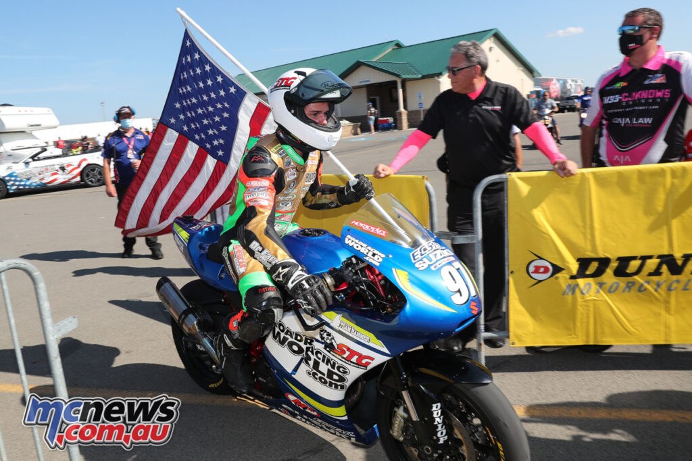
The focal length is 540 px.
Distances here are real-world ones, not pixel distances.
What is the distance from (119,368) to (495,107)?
12.2ft

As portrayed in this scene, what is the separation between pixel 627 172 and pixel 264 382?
266cm

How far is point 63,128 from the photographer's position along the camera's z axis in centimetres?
2720

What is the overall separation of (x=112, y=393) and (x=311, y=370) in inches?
83.9

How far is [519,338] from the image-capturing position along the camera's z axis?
12.8 feet

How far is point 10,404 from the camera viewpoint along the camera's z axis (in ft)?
13.3

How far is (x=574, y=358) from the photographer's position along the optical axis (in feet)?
13.7

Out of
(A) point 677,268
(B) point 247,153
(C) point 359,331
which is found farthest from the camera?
(A) point 677,268

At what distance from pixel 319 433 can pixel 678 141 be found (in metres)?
3.33

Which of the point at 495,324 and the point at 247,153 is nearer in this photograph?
the point at 247,153

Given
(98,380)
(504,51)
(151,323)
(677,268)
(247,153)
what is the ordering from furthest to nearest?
(504,51) > (151,323) > (98,380) > (677,268) > (247,153)

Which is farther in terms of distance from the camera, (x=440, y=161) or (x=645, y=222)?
(x=440, y=161)

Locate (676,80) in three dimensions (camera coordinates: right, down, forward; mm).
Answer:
(2376, -1080, 3883)

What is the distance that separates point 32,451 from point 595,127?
4.76 meters

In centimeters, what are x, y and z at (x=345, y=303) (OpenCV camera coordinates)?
(0, 35, 258)

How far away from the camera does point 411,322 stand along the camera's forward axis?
2.37 meters

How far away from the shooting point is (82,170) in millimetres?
17969

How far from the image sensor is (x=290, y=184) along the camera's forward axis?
3299 millimetres

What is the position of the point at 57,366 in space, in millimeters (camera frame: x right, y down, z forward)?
(-1457, 688, 2732)

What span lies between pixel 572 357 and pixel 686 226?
4.30ft

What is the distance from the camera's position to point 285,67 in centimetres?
5272

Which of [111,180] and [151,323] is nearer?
[151,323]

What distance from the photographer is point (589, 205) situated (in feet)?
11.8
